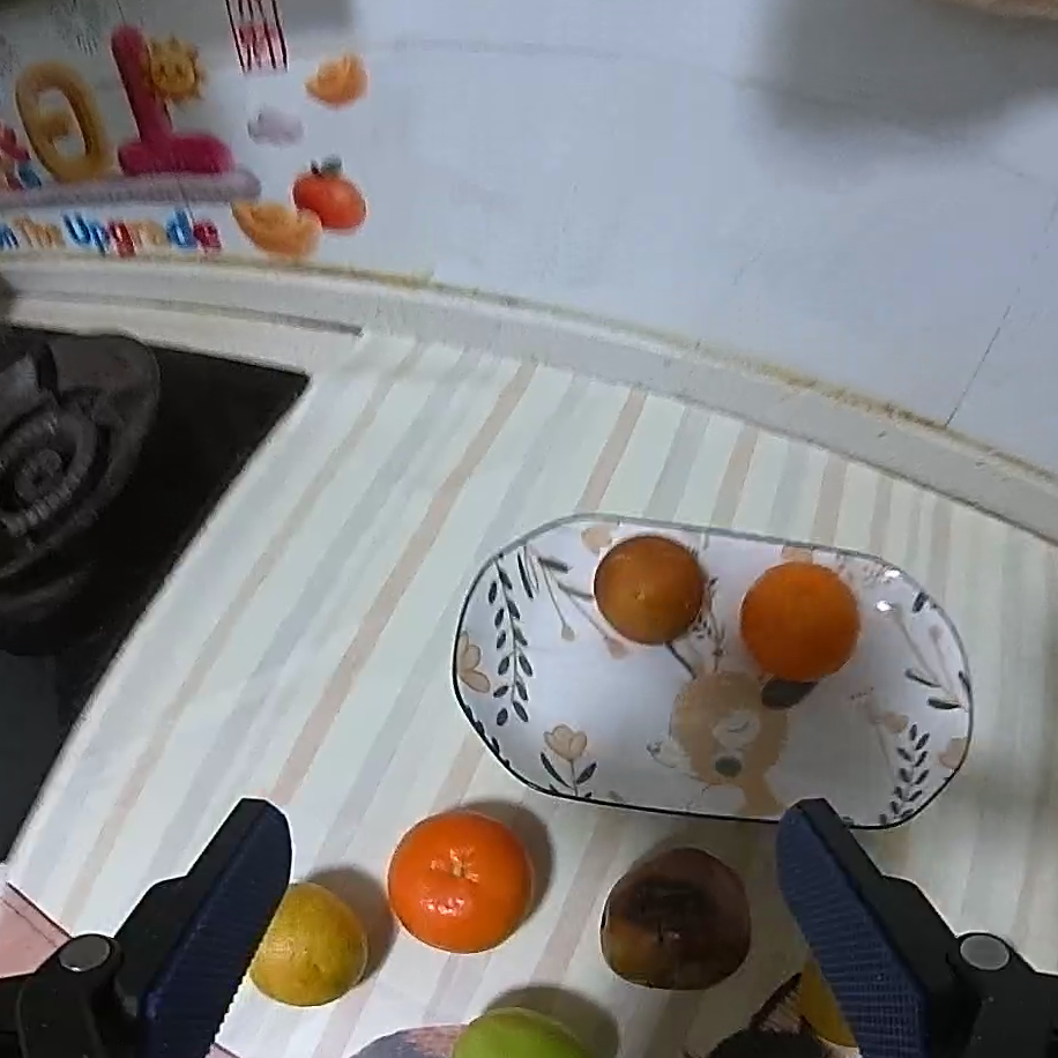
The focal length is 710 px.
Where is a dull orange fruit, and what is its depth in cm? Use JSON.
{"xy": [649, 590], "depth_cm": 33.6}
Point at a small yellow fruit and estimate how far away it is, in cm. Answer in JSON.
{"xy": [308, 944], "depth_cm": 26.6}
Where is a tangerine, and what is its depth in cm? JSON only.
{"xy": [459, 881], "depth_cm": 28.0}
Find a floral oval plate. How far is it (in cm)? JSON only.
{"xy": [558, 737], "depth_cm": 35.0}
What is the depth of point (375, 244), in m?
0.457
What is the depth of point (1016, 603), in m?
0.388
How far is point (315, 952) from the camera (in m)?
0.266
